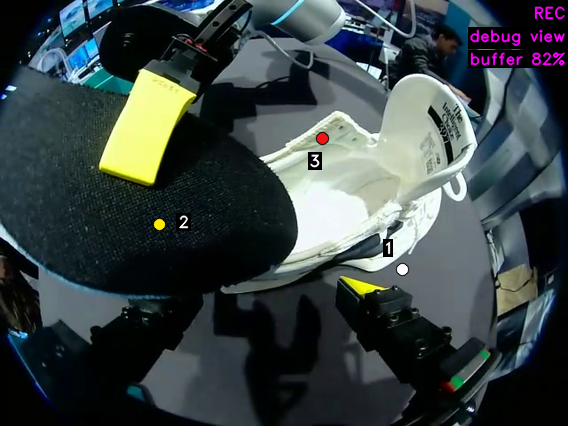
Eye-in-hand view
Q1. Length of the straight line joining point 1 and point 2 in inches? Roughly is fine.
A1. ~9 in

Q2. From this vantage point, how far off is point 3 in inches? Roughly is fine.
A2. ~5 in

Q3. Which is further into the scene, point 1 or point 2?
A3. point 1

